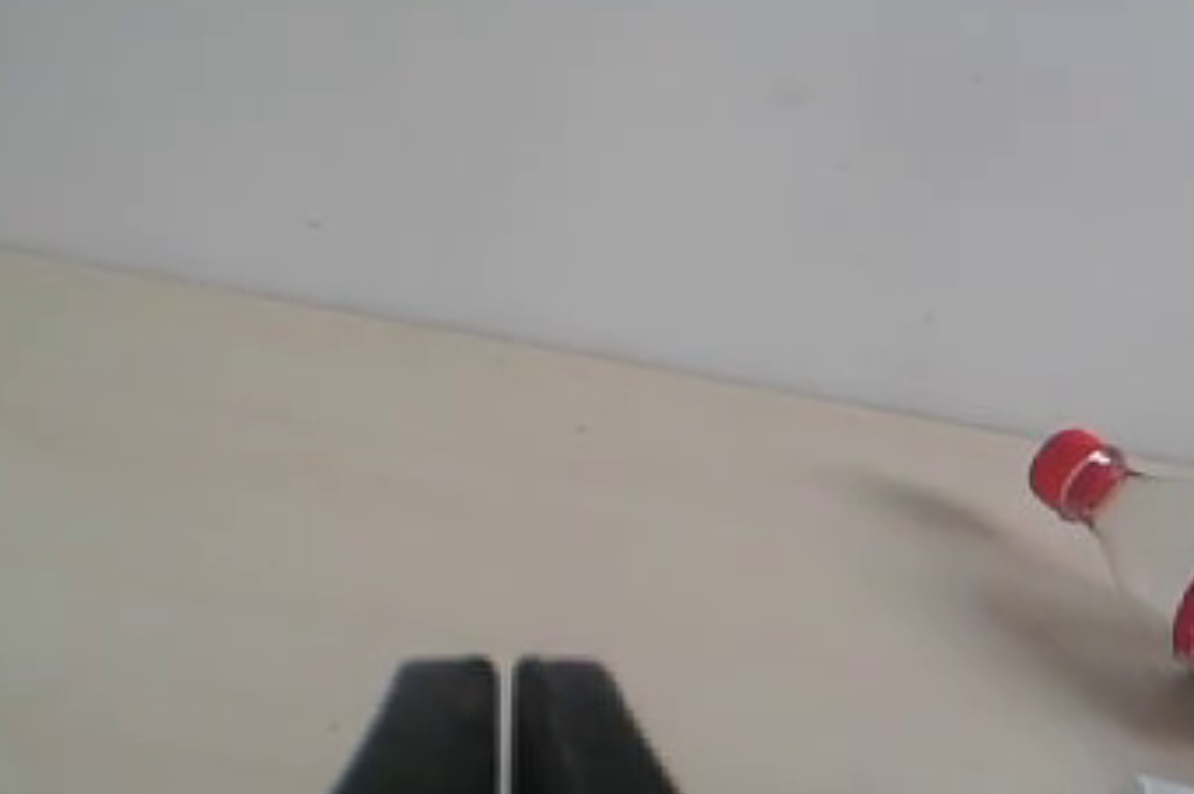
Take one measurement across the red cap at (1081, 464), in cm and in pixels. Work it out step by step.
Physical size ~ 3.0 cm
Endpoints: (1049, 504), (1102, 439)
Size in pixels = sqrt((1102 - 1049)**2 + (504 - 439)**2) = 84 px
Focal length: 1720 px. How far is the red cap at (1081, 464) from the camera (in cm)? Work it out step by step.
Depth = focal length * physical size / size in pixels = 1720 * 3.0 / 84 = 61.4 cm
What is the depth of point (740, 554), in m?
0.591
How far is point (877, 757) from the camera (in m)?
0.500
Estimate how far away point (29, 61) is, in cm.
64.7
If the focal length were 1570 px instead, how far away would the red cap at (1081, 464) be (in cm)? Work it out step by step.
Depth = focal length * physical size / size in pixels = 1570 * 3.0 / 84 = 56.1 cm
